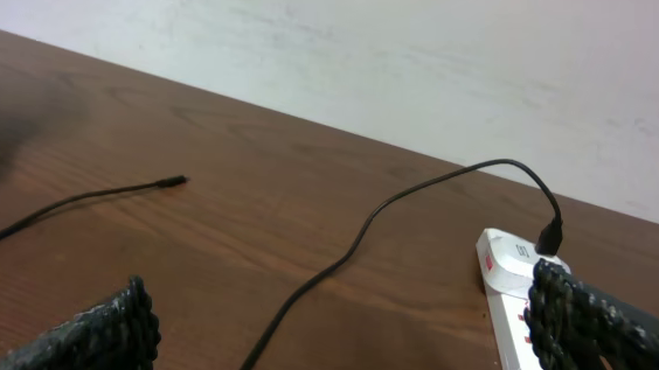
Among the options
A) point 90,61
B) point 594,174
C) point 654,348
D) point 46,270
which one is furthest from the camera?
point 90,61

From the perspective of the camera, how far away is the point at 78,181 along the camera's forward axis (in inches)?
14.79

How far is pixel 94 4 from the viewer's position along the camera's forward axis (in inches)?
24.24

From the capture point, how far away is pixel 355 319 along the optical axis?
1.006 feet

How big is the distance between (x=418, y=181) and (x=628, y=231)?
316mm

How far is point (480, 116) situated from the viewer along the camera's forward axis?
568 mm

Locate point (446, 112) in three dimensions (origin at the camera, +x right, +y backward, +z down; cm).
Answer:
(18.0, -57.6, -11.1)

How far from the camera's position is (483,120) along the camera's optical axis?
57.1cm

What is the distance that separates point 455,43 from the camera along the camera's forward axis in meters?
0.528

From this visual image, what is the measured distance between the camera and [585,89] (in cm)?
52.2

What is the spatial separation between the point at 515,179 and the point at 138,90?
61.2 centimetres

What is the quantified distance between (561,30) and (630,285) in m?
0.329

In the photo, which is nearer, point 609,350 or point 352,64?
point 609,350

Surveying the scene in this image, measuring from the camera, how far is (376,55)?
1.824 feet

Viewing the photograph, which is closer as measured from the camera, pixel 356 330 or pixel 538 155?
pixel 356 330

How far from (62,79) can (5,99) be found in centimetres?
9.7

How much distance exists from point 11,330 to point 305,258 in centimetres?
21.3

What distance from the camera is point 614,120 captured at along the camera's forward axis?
1.748 ft

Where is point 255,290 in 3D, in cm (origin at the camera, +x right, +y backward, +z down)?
(-6.0, -30.9, 8.5)

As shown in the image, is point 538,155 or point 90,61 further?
point 90,61

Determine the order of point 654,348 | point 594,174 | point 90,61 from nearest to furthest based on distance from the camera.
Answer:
point 654,348
point 594,174
point 90,61

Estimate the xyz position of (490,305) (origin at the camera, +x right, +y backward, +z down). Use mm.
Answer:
(147, -346, 110)

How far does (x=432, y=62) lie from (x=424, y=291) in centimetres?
34.5
